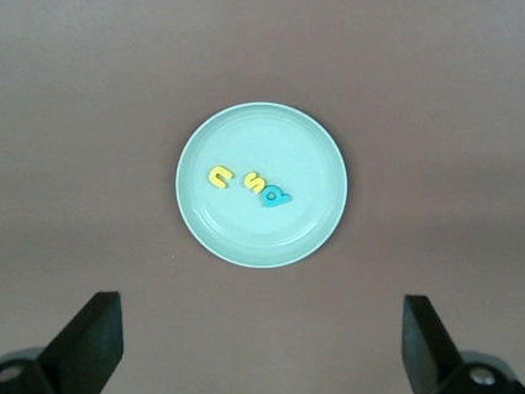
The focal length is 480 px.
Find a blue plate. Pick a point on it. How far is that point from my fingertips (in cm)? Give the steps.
Where the fingertips would meet: at (266, 305), depth ≈ 16.4 cm
Blue plate: at (266, 219), depth ≈ 58.1 cm
Ahead = object depth - fingertip depth = 58.1 - 16.4 = 41.7 cm
Right of the fingertips ≈ -2.8 cm
Down from the fingertips ≈ 4.7 cm
Total distance = √(ahead² + right² + down²) = √(41.7² + (-2.8)² + 4.7²) = 42.1 cm
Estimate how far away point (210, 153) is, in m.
0.57
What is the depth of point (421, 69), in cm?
55.7
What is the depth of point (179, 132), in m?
0.57
